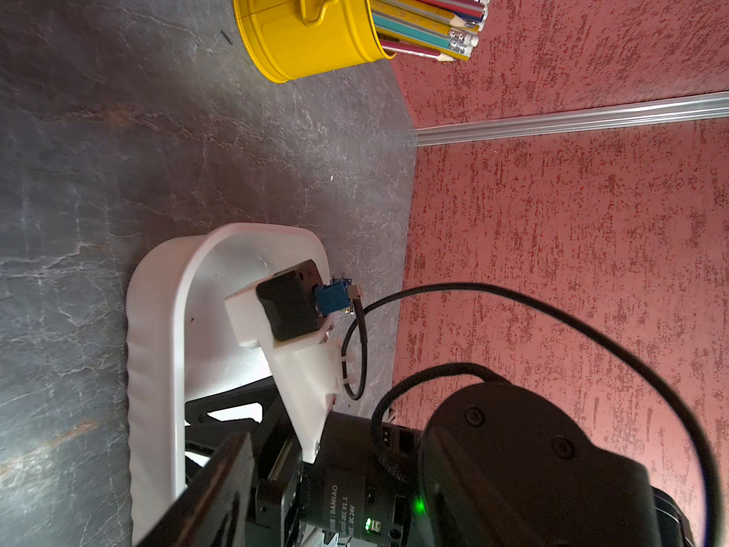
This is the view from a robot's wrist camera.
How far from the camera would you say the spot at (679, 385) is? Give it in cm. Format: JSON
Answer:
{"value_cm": 67.8}
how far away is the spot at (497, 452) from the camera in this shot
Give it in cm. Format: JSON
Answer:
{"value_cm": 10.4}
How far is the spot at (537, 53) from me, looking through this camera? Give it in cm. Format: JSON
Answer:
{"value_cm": 60.2}
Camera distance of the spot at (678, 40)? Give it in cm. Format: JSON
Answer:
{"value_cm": 55.9}
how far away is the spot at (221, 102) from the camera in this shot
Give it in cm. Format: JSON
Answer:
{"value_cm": 23.4}
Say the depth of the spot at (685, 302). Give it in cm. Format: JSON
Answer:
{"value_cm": 68.8}
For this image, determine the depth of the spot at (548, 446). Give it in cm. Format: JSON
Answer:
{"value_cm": 10.5}
